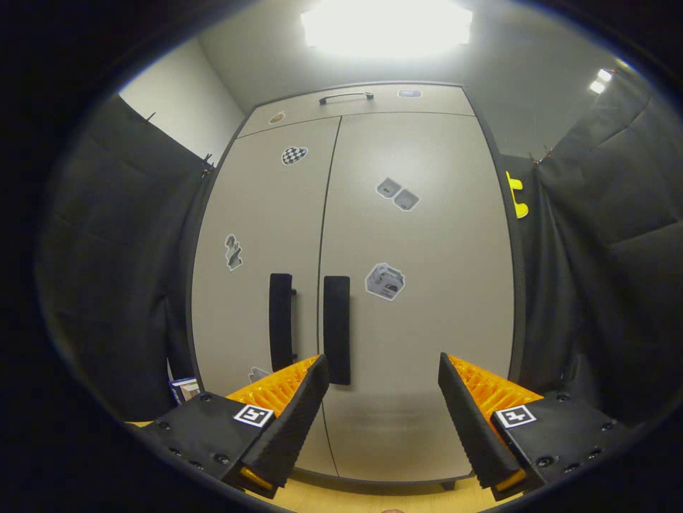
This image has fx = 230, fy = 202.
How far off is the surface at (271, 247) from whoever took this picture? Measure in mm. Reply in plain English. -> In camera coordinates, the surface at (271, 247) has a depth of 326 millimeters.
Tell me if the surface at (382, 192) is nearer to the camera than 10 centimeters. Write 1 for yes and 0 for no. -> 0
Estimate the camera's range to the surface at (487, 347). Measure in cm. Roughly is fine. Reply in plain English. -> From the viewpoint of this photo, the surface at (487, 347) is 22 centimeters away.
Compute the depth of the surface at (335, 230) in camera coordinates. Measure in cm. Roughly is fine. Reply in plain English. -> From where the picture was taken, the surface at (335, 230) is about 31 centimeters away.
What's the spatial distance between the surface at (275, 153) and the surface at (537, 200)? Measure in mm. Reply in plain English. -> The vector from the surface at (275, 153) to the surface at (537, 200) has a length of 963 millimeters.
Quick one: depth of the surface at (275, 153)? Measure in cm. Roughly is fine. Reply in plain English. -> Measured from the camera, the surface at (275, 153) is 37 centimeters away.
